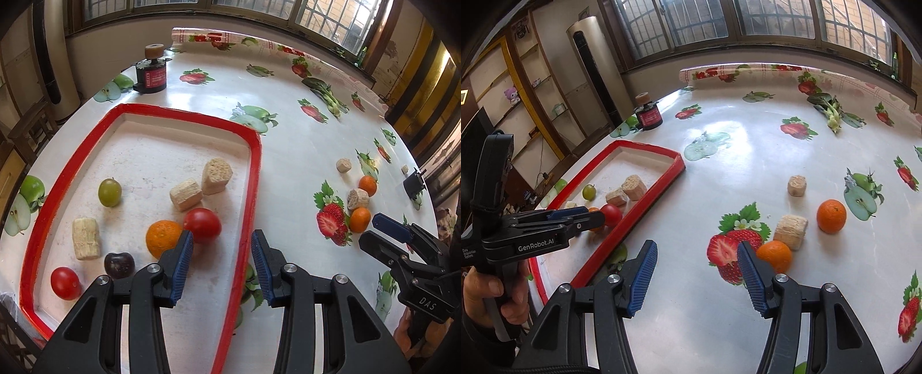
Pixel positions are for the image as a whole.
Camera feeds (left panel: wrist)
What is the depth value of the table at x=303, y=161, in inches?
9.4 in
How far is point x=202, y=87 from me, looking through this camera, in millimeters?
304 mm
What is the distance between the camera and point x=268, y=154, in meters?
0.233 m
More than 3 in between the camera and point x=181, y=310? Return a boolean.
true
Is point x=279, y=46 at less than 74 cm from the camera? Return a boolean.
true
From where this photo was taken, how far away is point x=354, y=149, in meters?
0.294 m
